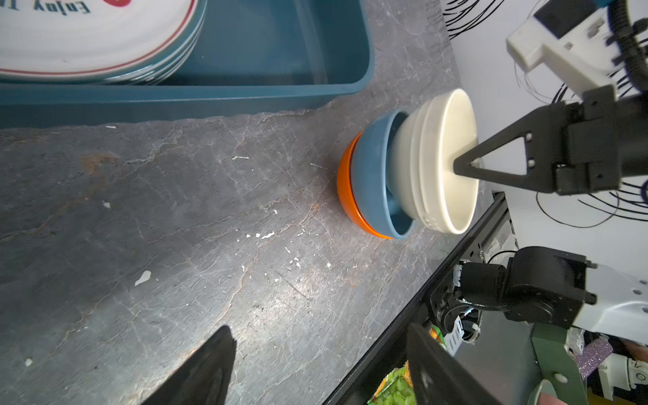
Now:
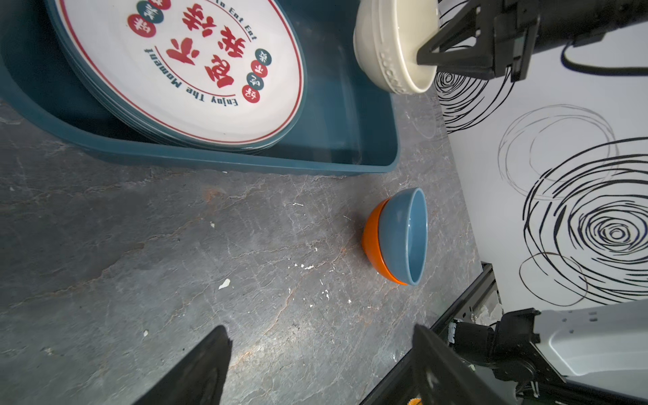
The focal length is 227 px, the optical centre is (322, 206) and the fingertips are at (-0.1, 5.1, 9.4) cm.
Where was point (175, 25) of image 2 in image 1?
out of view
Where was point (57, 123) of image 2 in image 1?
out of view
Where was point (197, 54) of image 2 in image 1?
out of view
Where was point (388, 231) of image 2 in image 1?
[363, 178]
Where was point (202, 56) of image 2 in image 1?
out of view
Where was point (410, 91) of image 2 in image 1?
out of view
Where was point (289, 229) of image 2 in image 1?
[232, 192]
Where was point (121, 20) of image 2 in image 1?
out of view
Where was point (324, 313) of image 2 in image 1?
[295, 285]
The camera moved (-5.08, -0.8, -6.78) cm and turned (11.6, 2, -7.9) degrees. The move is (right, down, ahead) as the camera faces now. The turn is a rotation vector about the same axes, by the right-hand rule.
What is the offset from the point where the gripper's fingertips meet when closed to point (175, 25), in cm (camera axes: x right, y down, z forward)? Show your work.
In image 1: out of view, so can't triangulate
Estimated depth ≈ 20.5 cm
Right of the camera ≈ -13.3 cm
Down from the camera ≈ -15.3 cm
Offset = (right, down, depth) - fingertips = (-13.3, -15.3, 20.5) - (-0.1, 5.1, 9.4) = (-13.2, -20.4, 11.1) cm
Between the fingers? no
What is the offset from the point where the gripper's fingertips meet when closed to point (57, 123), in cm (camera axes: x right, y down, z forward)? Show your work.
In image 1: out of view, so can't triangulate
Estimated depth ≈ 11.6 cm
Right of the camera ≈ -13.6 cm
Down from the camera ≈ -4.0 cm
Offset = (right, down, depth) - fingertips = (-13.6, -4.0, 11.6) - (-0.1, 5.1, 9.4) = (-13.5, -9.1, 2.2) cm
Between the fingers? no
